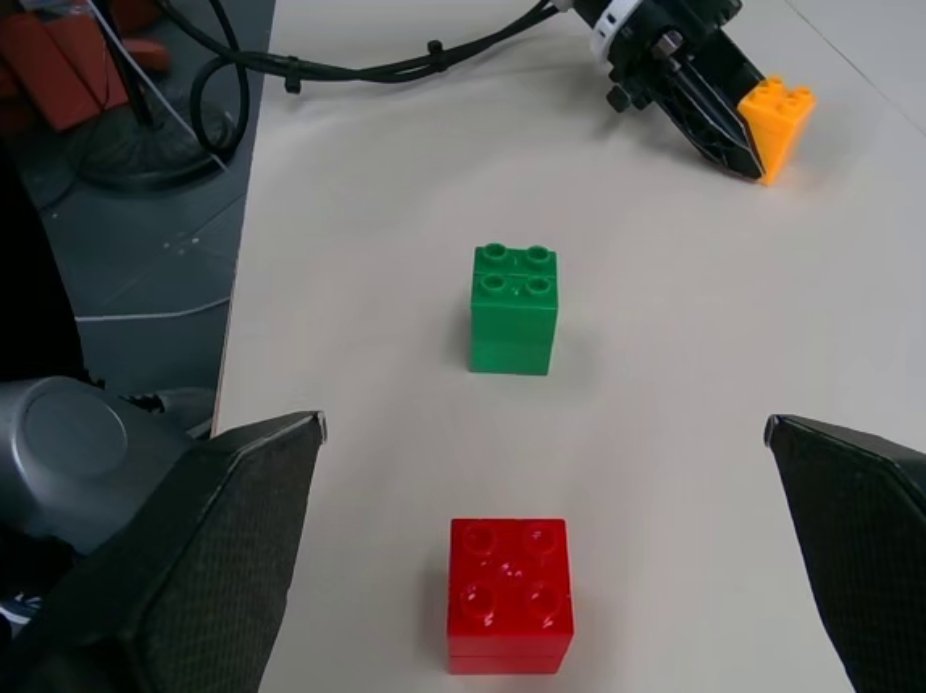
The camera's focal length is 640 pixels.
Input: If the picture were flipped upside down, would the green cube near (513, 305) be below the red cube near (512, 592)?
Output: Yes
Input: Which of the green cube near (513, 305) or the red cube near (512, 592) survives longer if the picture is cropped upward from its bottom?
Output: The green cube
